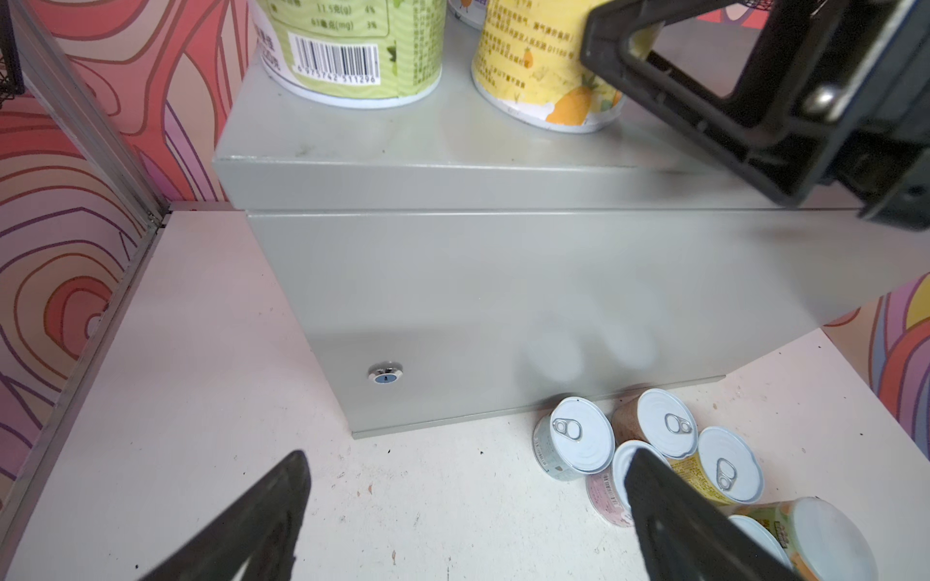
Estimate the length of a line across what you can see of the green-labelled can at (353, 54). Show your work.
Physical size ≈ 6.8 cm
Endpoints: (260, 54), (441, 54)
Size in pixels = 441 - 260 = 181 px
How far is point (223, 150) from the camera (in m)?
0.10
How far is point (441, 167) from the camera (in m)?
0.12
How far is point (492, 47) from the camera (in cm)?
13.3
